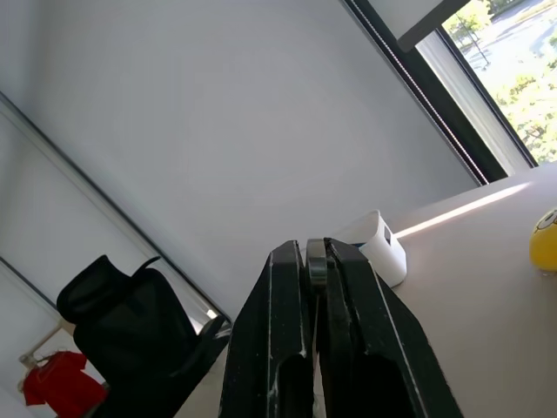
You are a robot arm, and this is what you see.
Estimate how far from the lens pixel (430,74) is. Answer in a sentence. The distance between the lens and pixel (430,74) is 688mm.
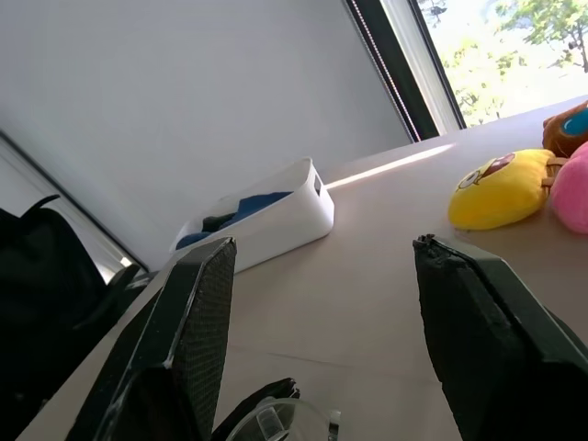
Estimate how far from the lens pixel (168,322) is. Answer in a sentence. The distance between the lens and pixel (168,322) is 62mm.
